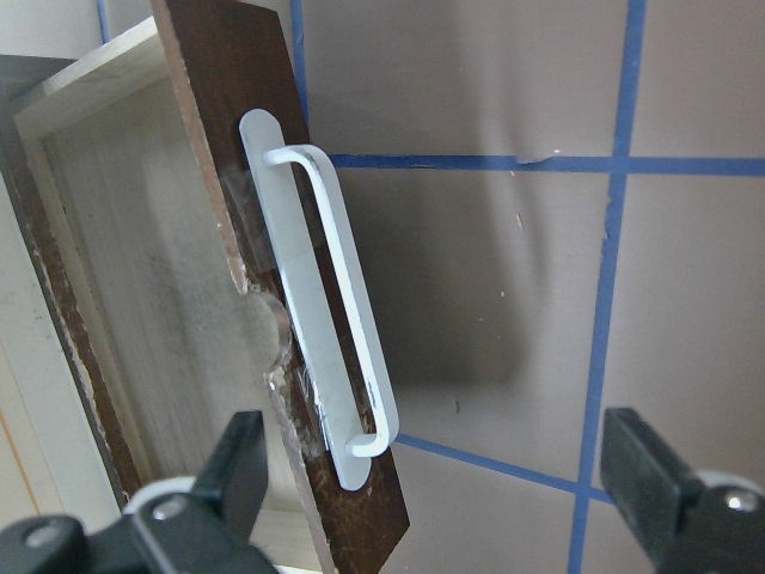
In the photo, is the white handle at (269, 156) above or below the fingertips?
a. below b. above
b
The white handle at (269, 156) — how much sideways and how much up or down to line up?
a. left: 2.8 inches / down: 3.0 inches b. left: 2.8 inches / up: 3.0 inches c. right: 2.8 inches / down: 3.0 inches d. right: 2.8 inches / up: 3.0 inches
b
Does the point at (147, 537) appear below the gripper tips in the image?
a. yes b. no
a
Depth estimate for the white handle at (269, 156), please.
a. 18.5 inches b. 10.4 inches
b
